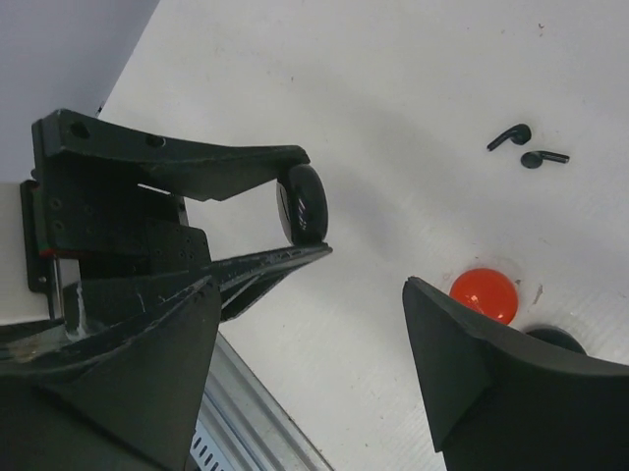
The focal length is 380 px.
> What's the spatial distance between pixel (356, 359) and pixel (206, 223), in inches? No need to be exact.
about 9 inches
> Guess how far pixel (356, 359) is from the lens. Give it in inches. No need to be exact.
about 14 inches
> Pixel (337, 26): more than 6.5 inches from the lens or not? (yes/no)
yes
> Say which is more distant from the camera: pixel (23, 55) or pixel (561, 305).
pixel (23, 55)
